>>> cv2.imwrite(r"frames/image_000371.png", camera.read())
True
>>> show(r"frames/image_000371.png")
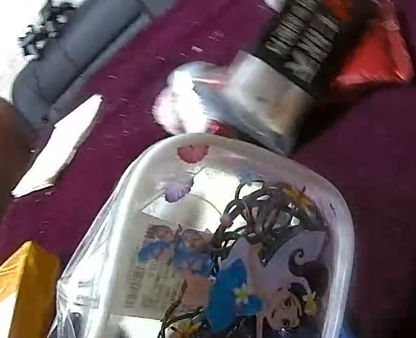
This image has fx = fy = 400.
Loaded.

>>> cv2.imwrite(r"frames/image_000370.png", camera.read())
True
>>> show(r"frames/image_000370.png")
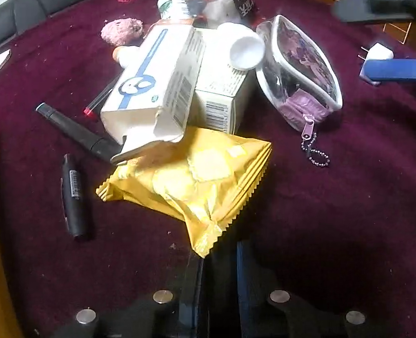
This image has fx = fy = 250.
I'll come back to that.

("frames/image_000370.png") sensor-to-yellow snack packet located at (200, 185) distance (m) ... 0.115
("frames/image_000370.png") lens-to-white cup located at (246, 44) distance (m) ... 0.143
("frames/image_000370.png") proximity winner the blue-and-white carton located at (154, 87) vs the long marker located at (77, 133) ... blue-and-white carton
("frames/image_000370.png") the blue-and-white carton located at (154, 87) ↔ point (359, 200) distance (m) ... 0.140
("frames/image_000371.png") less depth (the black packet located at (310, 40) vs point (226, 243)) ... point (226, 243)
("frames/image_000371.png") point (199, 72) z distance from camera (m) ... 0.264
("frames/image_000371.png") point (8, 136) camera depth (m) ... 1.730
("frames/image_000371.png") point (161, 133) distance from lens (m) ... 0.393
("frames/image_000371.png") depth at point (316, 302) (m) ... 0.097
